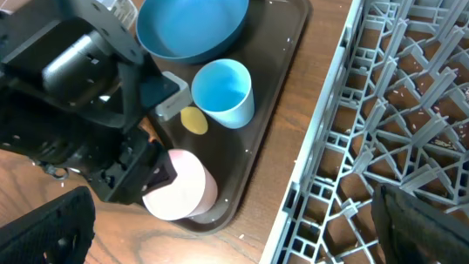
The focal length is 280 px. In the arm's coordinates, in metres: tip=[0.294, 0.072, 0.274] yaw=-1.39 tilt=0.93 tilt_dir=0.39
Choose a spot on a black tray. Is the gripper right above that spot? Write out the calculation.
Black tray: pixel (227, 147)
Where the gripper would land: (284, 235)
Gap right in the picture ≈ -0.079 m
Gap up in the picture ≈ 0.118 m
Picture right, in the arm's axes = (cos(yaw), sin(yaw)) = (cos(-1.39), sin(-1.39)) = (0.180, -0.984)
Picture up, in the arm's axes = (-sin(yaw), cos(yaw)) = (0.984, 0.180)
Move = gap right × picture right + gap up × picture up = -0.079 × (0.180, -0.984) + 0.118 × (0.984, 0.180) = (0.102, 0.099) m
Target = tip + move = (0.294, 0.072) + (0.102, 0.099) = (0.396, 0.171) m
Distance to move = √(0.102² + 0.099²) = 0.142 m
Lined up (within 0.02 m)? 0.142 ≥ 0.02, so no
